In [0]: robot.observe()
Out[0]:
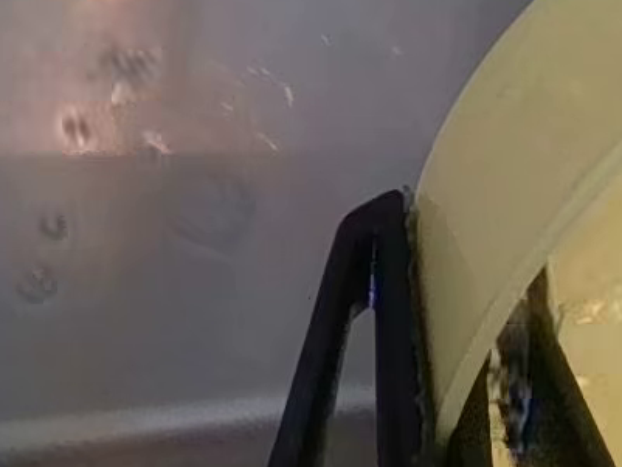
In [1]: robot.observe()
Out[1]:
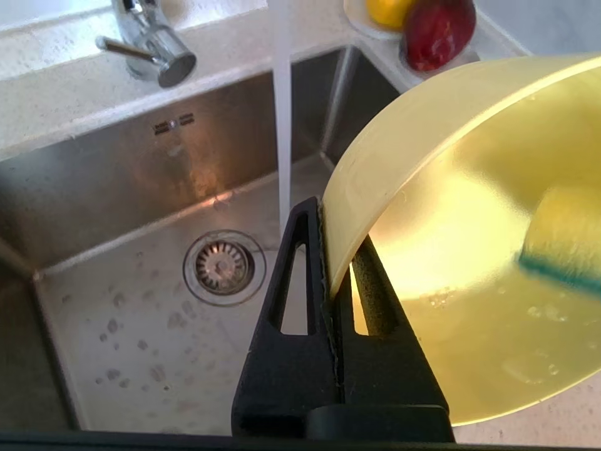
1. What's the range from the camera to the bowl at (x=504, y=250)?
0.202 meters.
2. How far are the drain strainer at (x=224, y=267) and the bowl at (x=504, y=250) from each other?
0.453 meters.
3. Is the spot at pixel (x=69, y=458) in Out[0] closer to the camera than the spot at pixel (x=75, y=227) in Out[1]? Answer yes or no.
Yes.
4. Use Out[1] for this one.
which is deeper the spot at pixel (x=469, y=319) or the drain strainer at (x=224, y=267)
The drain strainer at (x=224, y=267).
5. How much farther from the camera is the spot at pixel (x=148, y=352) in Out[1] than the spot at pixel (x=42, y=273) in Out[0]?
0.134 meters.
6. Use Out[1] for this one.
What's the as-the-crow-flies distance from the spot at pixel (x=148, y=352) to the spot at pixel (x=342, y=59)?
0.466 meters.
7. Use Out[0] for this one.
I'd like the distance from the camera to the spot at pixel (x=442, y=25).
0.423 meters.
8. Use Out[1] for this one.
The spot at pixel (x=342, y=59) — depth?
0.552 meters.
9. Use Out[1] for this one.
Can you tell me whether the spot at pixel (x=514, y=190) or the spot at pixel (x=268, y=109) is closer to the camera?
The spot at pixel (x=514, y=190).
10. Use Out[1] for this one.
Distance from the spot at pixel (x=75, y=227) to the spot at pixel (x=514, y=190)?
0.509 meters.
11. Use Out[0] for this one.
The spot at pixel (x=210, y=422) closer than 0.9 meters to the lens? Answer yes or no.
Yes.
